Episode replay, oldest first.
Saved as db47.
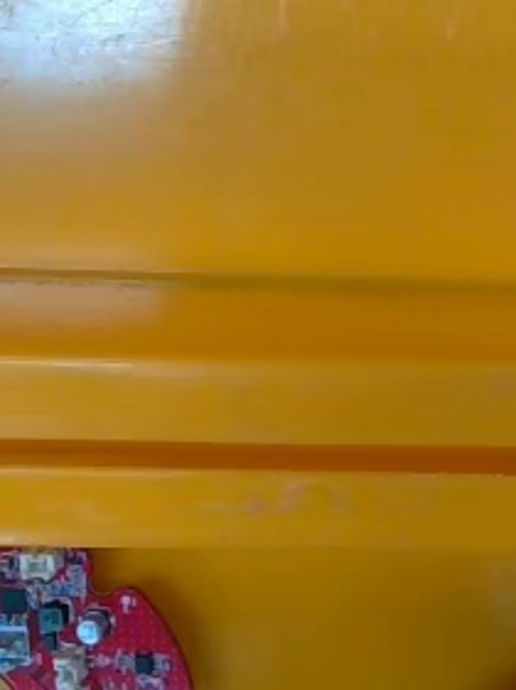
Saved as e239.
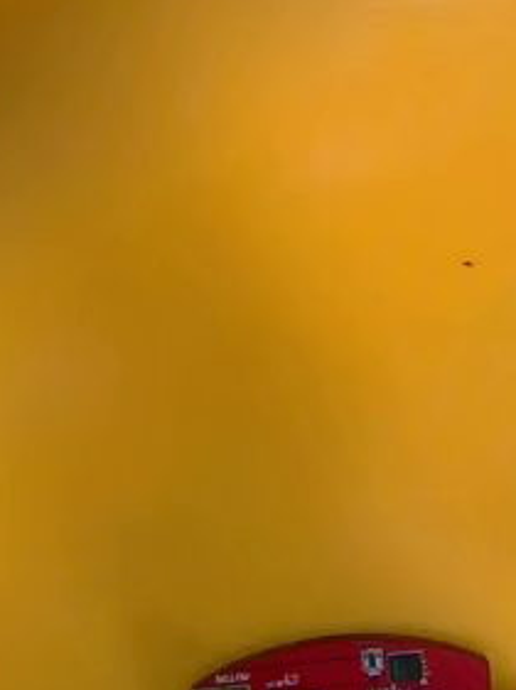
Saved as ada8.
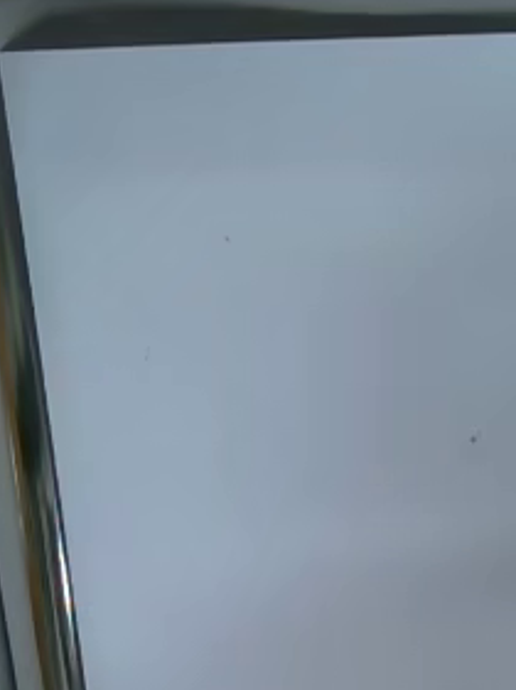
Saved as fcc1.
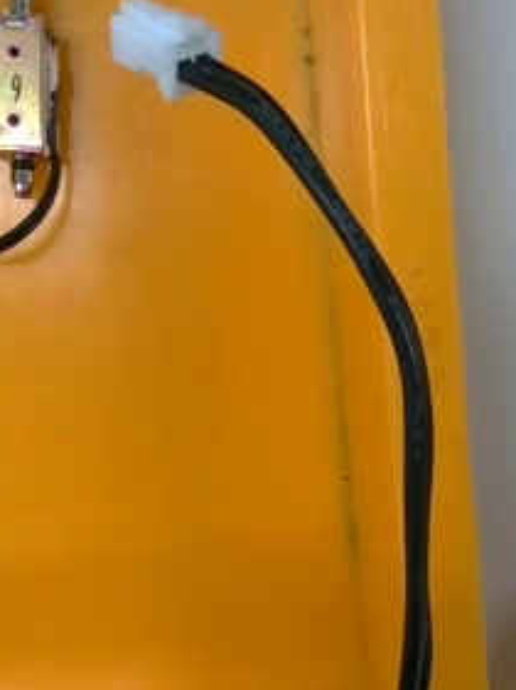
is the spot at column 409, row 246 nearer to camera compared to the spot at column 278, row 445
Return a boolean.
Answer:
True
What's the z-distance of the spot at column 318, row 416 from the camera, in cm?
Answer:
25.3
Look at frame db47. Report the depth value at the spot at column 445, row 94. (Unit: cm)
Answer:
21.9
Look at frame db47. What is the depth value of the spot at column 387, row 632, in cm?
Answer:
24.4
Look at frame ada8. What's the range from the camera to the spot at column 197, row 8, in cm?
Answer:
15.4
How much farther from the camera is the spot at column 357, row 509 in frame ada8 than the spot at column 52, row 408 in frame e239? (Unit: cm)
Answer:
2.8
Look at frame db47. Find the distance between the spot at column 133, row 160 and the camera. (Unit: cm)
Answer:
22.0
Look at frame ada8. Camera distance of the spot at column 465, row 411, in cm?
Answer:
17.7
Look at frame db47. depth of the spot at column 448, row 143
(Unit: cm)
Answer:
22.1
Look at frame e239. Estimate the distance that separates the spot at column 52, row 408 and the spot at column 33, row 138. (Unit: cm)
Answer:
4.1
